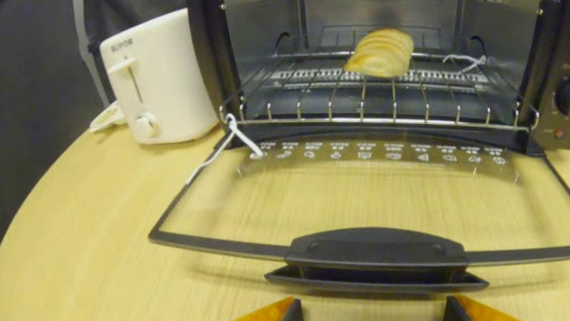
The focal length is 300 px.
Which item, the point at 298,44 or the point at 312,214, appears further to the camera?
the point at 298,44

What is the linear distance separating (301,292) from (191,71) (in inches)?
9.43

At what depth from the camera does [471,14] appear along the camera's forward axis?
0.907 feet

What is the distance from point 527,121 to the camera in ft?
0.592

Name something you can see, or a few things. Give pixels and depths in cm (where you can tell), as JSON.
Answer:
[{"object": "wire rack", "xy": [367, 96]}, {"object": "table", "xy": [84, 285]}, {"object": "door handle", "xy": [376, 252], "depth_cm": 11.6}, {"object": "white toaster", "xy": [159, 79], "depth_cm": 26.4}]

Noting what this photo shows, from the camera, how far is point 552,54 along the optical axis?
13.5 centimetres

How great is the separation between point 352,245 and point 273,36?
0.898 feet

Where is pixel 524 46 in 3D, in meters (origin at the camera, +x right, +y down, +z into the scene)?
(0.166, -0.110, 0.155)

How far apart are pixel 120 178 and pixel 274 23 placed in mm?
253

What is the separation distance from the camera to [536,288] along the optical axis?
0.367 ft

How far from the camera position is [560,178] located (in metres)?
0.173

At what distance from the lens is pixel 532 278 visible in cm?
11.8

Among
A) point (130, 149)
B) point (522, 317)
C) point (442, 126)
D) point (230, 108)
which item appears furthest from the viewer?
point (130, 149)

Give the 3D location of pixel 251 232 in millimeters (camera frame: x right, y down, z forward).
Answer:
(-25, 55, 202)

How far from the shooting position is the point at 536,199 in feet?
0.542

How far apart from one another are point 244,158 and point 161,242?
143 millimetres

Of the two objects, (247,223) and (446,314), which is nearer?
(446,314)

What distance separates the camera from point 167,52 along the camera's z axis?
248 millimetres
